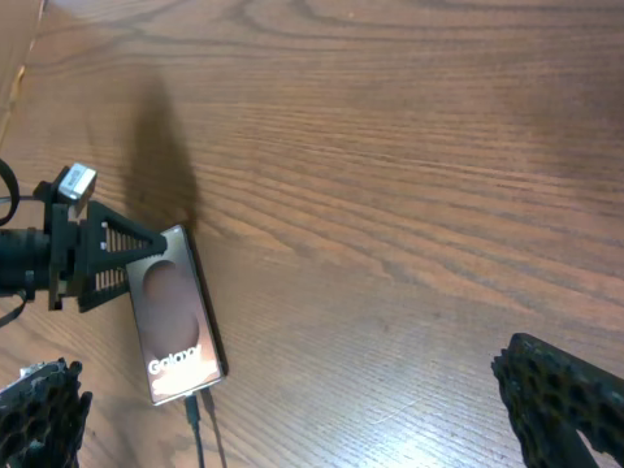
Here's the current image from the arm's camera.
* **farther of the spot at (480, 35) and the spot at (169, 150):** the spot at (169, 150)
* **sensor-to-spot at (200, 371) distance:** 0.379 m
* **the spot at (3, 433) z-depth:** 0.066 m
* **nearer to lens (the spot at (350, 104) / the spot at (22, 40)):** the spot at (350, 104)
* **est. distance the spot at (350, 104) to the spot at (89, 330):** 0.395 m
